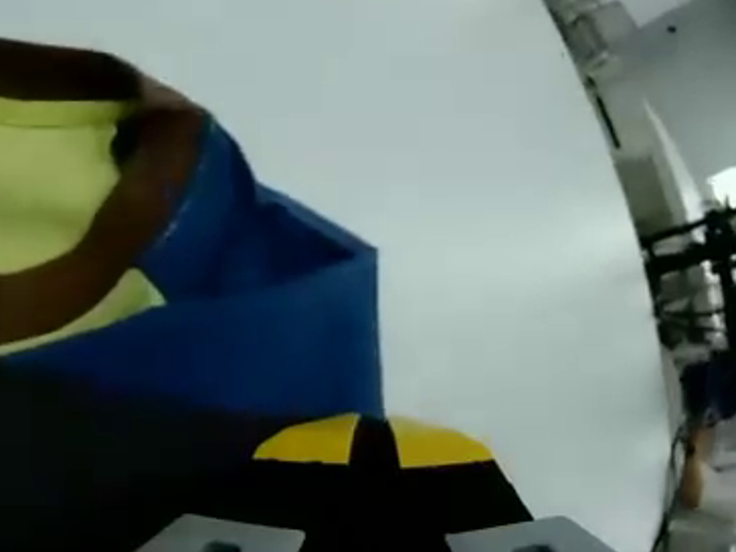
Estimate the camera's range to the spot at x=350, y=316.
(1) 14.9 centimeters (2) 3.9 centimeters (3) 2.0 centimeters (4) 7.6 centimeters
(1)
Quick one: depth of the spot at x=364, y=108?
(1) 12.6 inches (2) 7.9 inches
(2)
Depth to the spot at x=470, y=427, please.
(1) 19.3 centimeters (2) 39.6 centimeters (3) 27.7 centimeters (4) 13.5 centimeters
(1)
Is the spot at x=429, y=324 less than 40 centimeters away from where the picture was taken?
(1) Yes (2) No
(1)
